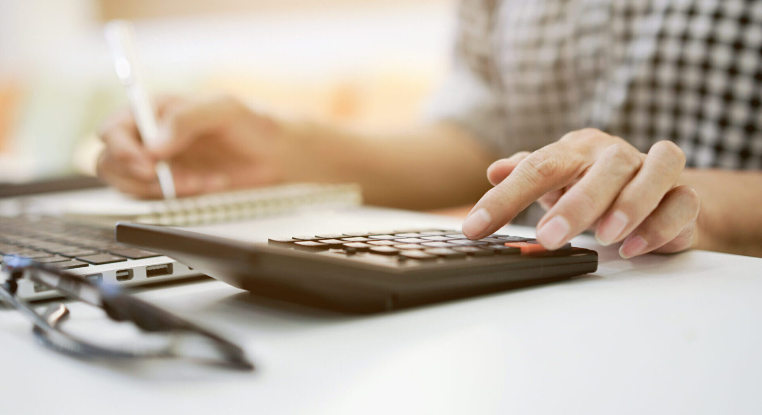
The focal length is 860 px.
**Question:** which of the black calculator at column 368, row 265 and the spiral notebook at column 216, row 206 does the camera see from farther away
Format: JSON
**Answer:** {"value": "spiral notebook"}

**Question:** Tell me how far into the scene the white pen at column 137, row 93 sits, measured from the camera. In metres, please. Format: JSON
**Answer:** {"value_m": 0.605}

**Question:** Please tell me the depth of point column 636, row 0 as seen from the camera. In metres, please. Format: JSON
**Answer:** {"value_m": 0.557}

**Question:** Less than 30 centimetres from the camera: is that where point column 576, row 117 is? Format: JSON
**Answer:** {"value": false}

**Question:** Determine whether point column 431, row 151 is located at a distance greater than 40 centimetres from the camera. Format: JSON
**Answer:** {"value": true}

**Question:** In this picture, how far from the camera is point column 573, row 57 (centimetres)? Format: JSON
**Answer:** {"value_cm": 60.5}

